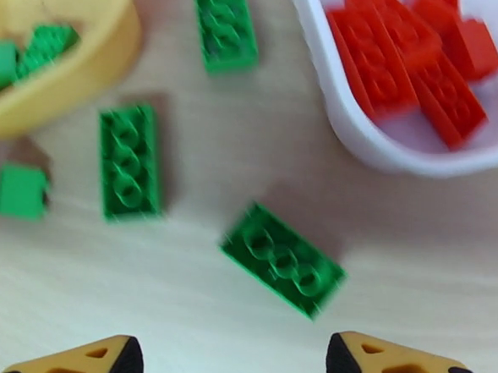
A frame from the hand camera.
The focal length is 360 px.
Prompt: Which direction of camera yaw, left or right, would bring the long green lego at (129, 157) closer to the middle of the image? Answer in JSON.
Response: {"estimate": "left"}

Prompt: If the photo is rotated 180 degrees, on which side of the long green lego at (129, 157) does the small green brick at (261, 243) appear, right or left? Answer in JSON.
Response: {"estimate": "left"}

